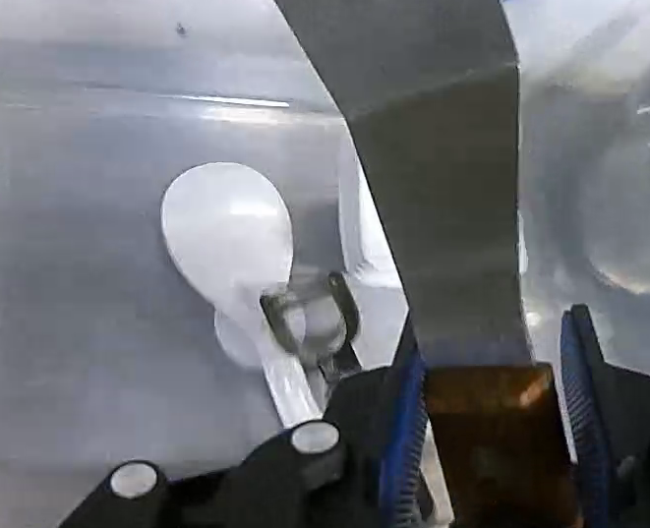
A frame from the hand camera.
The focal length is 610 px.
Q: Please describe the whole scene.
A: A black gripper with blue ridged pads is around the brown handle of a wide, flat metal tool. To the left, a white spoon and a small item with a curved metal-looking end lie on a smooth, shiny grey surface. Part of another white object shows behind the metal tool.
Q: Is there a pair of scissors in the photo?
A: No, there are no scissors.
Q: What's the straight distance from the wooden handle @ (507, 457) over to the white plastic spoon @ (233, 227) (millimeters)? Just the number.
A: 226
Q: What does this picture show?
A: A black gripper with blue pads holds a flat metal tool by its brown handle above a shiny grey surface with a white spoon on it.
Q: how far away is the white plastic spoon @ (233, 227) from the camera in this shot
[millimeters] Just the number.
A: 310
Q: distance camera the wooden handle @ (507, 457)
[millimeters] Just the number.
A: 107
